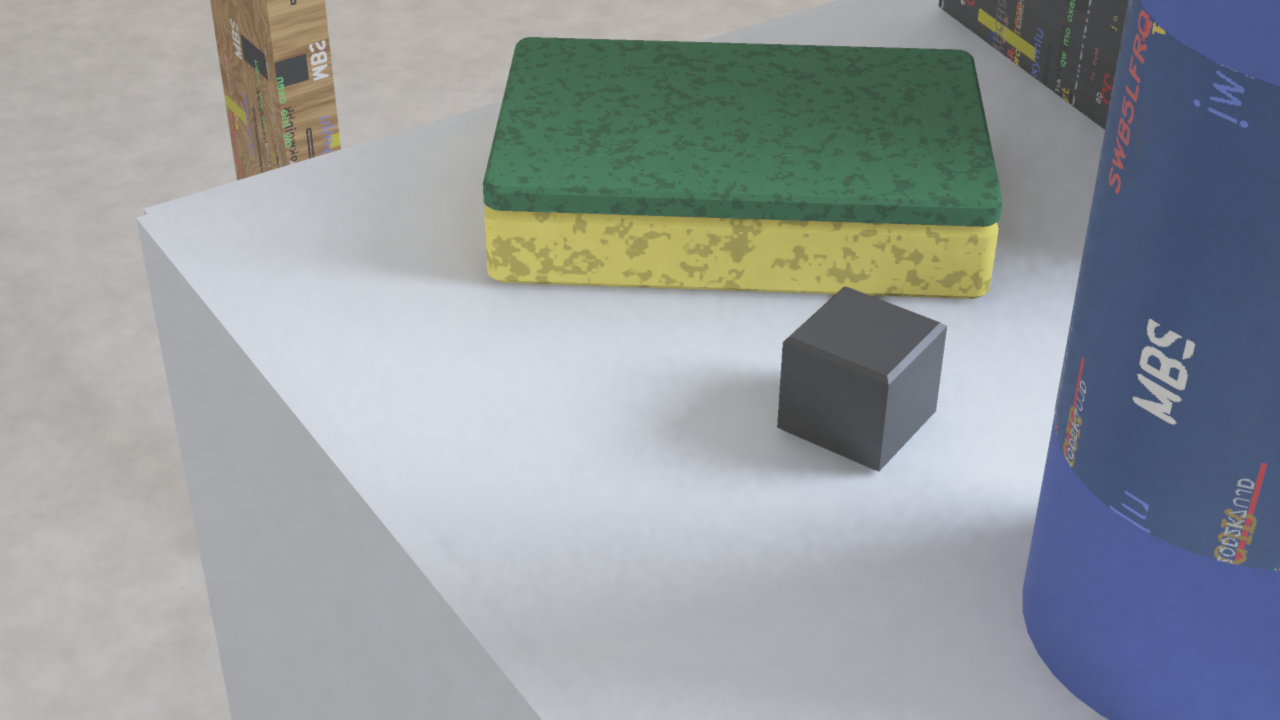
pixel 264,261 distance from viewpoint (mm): 396
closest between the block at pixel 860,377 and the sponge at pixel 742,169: block
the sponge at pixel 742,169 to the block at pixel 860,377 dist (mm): 69
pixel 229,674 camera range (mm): 490
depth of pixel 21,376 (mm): 2392
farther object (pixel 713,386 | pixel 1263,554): pixel 713,386
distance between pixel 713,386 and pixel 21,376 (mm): 2195
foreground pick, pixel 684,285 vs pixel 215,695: pixel 684,285
